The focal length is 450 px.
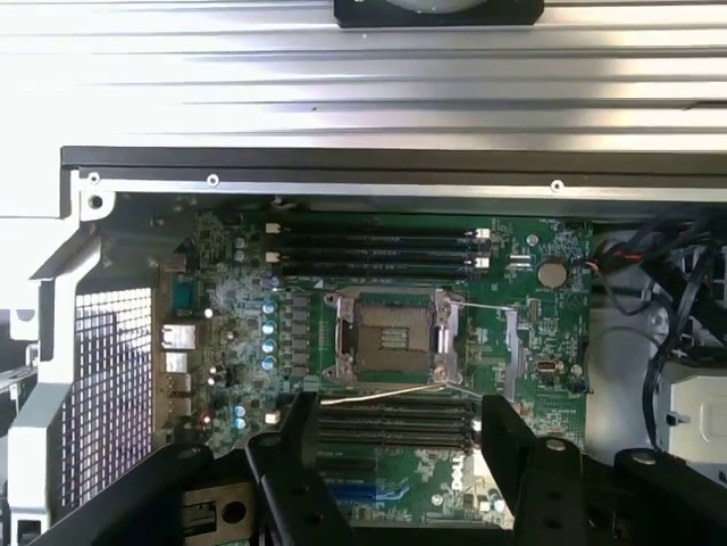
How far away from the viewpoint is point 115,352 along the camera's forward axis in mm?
249

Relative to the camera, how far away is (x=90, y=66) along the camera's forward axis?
1.174 ft

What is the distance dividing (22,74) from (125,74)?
86 mm

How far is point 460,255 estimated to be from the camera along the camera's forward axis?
1.061 ft

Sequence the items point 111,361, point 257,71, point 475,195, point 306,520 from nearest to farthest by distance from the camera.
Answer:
point 306,520
point 475,195
point 111,361
point 257,71

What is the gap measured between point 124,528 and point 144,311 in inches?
9.55

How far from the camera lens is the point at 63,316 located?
0.200 m

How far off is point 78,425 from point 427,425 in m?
0.222

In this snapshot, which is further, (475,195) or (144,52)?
(144,52)

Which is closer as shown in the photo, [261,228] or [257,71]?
[261,228]

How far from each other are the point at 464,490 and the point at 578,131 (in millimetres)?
287

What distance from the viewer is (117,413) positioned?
252 mm

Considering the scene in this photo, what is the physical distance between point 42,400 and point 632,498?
222mm

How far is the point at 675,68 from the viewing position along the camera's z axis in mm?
340

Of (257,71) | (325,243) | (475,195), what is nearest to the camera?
(475,195)

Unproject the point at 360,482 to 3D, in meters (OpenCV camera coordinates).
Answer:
(-0.001, 0.153, 0.333)

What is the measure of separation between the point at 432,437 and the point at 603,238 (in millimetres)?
194

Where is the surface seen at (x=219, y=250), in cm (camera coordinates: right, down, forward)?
(-10.6, -2.0, 33.3)

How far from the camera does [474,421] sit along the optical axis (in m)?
0.318

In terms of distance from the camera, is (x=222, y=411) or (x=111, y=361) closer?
(x=111, y=361)

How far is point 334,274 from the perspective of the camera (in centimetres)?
32.8

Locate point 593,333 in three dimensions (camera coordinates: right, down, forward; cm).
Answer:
(17.2, 4.1, 33.1)

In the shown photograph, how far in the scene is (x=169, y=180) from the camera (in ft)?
0.595
